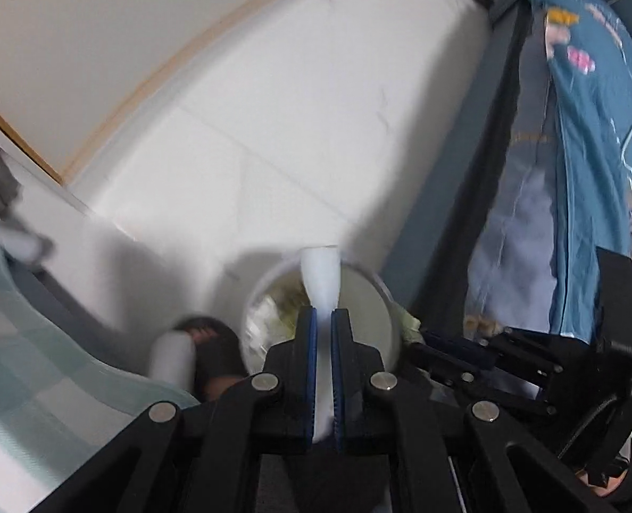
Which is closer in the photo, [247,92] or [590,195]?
[590,195]

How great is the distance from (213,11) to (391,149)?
49.8 cm

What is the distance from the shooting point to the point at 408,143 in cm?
74.6

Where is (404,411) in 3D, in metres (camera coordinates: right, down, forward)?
(0.020, 0.036, 0.069)

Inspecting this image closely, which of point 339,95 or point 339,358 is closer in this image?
point 339,358

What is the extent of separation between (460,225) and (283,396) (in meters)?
0.432

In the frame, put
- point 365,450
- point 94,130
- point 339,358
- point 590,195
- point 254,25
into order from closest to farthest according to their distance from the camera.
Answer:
point 365,450 < point 339,358 < point 590,195 < point 94,130 < point 254,25

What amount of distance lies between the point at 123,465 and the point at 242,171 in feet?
2.018

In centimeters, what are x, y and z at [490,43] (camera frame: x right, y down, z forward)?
(57.3, -68.8, 79.6)

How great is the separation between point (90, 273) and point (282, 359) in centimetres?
58.2

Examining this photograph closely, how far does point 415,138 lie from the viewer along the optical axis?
0.755 meters

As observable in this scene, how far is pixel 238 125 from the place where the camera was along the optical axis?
24.81 inches

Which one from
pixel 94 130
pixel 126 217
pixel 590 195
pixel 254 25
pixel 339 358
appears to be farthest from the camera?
pixel 254 25

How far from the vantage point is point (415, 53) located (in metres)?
0.810

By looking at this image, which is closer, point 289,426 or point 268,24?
point 289,426

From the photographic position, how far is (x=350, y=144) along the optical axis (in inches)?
27.56

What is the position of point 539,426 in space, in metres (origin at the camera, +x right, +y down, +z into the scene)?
(0.117, 0.092, 0.127)

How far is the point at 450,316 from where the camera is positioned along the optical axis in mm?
384

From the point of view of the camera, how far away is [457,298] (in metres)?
0.392

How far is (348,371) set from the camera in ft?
0.294

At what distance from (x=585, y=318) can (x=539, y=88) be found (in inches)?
14.66

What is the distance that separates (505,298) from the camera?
0.886ft

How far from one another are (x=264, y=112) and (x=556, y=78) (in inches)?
22.37
